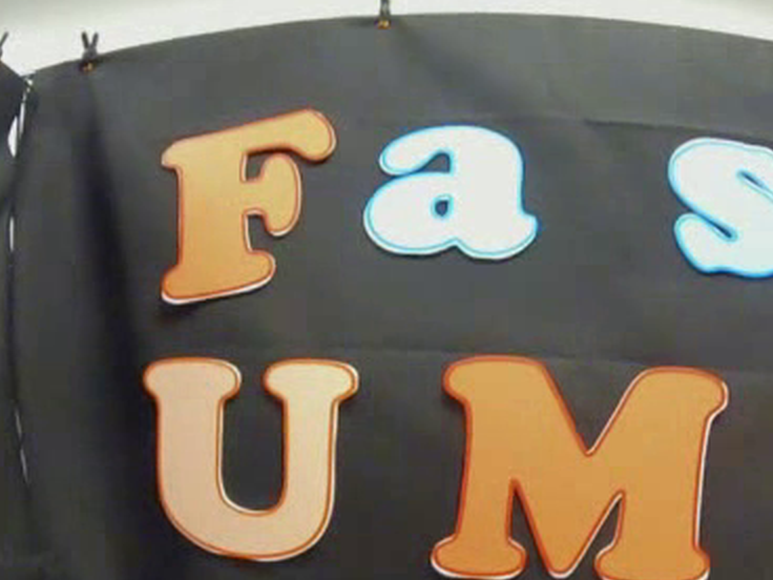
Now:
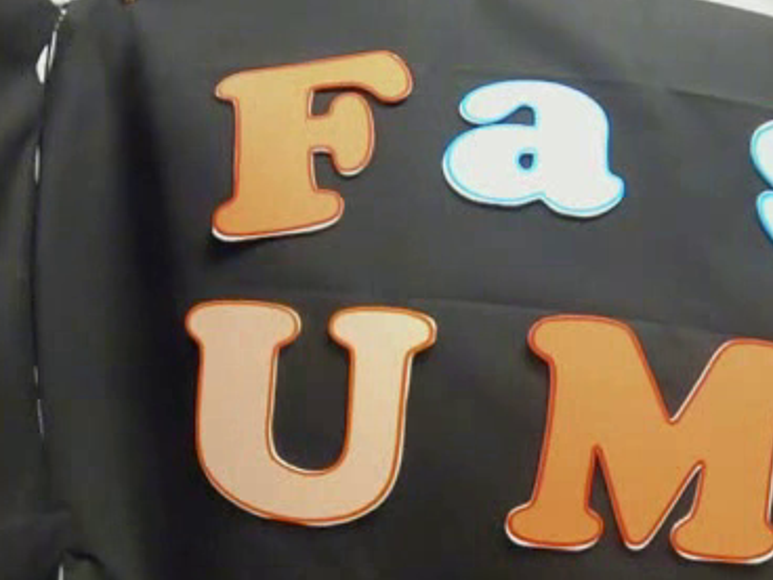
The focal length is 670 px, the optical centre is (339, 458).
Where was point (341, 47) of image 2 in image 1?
[272, 108]
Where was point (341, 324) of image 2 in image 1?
[275, 377]
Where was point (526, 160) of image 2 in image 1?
[442, 207]
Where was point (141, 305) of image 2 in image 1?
[109, 363]
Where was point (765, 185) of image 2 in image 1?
[684, 209]
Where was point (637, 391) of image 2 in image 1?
[552, 427]
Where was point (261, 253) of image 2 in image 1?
[206, 312]
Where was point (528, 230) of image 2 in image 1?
[445, 275]
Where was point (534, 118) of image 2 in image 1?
[450, 164]
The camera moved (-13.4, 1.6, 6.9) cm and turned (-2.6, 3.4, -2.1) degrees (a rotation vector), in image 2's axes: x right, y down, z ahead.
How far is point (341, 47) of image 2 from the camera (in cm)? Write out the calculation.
Same point in image 1: (272, 108)
Lens distortion: too large to triangulate
Estimated depth: about 79.7 cm
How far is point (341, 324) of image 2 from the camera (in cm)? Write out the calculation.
Same point in image 1: (275, 377)
Lens distortion: too large to triangulate
Estimated depth: about 81.5 cm
